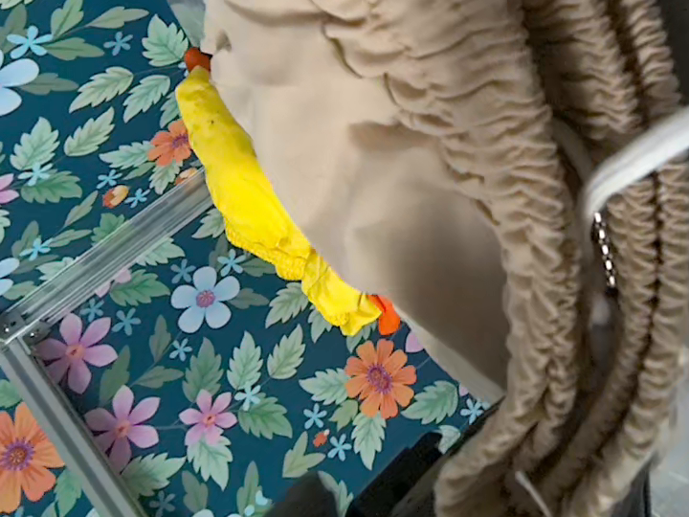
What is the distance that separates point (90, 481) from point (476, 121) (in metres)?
0.960

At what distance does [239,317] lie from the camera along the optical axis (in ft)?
3.447

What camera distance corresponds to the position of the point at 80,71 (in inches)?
31.86

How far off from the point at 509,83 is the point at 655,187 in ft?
0.119

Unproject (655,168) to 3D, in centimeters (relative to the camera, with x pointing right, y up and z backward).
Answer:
(5.9, 1.5, -11.2)

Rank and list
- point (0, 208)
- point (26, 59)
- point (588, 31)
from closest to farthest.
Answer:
point (588, 31), point (26, 59), point (0, 208)

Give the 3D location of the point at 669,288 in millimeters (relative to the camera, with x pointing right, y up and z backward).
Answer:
(65, -7, -120)

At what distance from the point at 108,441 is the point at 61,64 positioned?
476mm

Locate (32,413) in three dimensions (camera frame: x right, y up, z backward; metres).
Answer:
(-0.374, -0.172, -1.055)

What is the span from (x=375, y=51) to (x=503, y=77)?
3.0 centimetres

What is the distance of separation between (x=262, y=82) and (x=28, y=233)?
880 mm

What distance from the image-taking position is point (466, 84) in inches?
4.41

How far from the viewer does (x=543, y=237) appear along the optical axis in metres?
0.117

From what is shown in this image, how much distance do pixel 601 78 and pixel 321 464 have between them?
2.991 ft

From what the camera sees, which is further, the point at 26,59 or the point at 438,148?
the point at 26,59

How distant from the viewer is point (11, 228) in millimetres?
940

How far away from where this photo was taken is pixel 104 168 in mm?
951

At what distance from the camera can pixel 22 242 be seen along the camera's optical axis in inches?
38.11

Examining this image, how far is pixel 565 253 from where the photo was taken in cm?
11.7

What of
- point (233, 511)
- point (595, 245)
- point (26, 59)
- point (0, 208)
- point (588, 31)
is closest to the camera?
point (588, 31)

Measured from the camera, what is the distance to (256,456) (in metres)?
0.991

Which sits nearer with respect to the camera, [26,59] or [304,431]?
[26,59]

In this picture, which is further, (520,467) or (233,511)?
(233,511)
